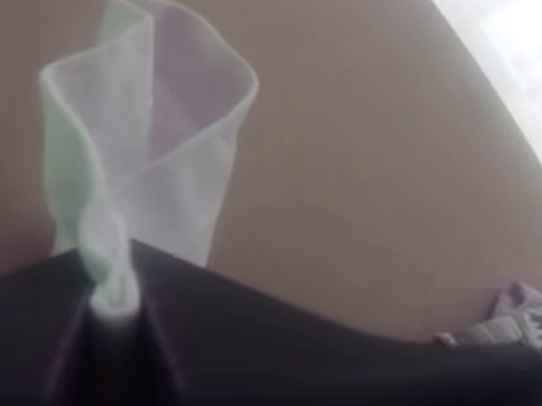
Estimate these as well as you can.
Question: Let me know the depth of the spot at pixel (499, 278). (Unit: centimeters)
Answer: roughly 41.2 centimeters

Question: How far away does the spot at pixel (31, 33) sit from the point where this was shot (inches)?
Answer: roughly 9.7 inches

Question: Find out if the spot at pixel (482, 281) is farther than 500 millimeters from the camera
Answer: no

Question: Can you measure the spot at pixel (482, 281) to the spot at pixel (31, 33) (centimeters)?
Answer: roughly 31.9 centimeters

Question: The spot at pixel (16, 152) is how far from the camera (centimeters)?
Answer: roughly 23.3 centimeters

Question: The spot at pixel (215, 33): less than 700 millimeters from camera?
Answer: yes

